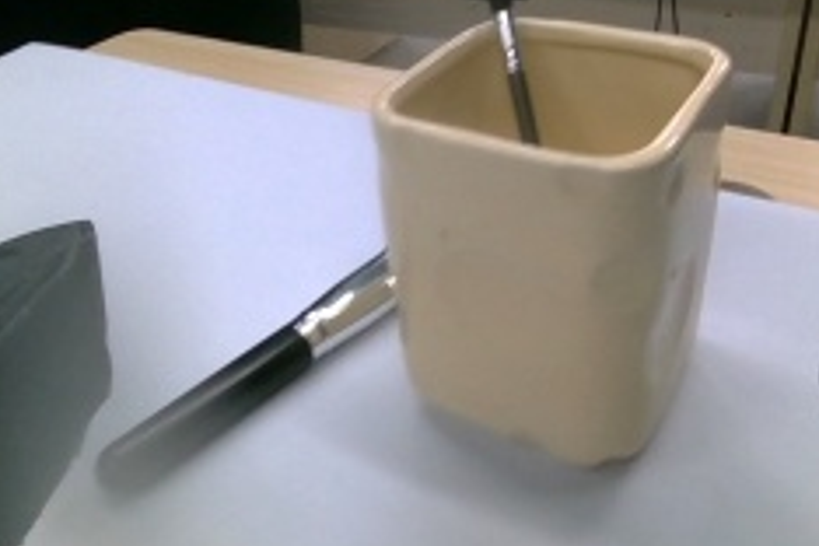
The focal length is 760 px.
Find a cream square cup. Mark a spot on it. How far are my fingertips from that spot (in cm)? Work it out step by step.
Where the fingertips would meet: at (453, 241), depth ≈ 11.2 cm
Cream square cup: at (547, 250), depth ≈ 18.4 cm
Ahead = object depth − fingertip depth = 18.4 − 11.2 = 7.2 cm
Right of the fingertips ≈ 2.8 cm
Down from the fingertips ≈ 0.6 cm
Distance = √(ahead² + right² + down²) = √(7.2² + 2.8² + 0.6²) = 7.7 cm
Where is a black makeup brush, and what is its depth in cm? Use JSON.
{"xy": [257, 369], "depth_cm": 26.0}
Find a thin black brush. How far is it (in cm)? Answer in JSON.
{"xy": [502, 15], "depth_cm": 24.2}
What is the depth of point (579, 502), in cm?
22.0
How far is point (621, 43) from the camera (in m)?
0.231
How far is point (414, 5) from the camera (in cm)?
168.3
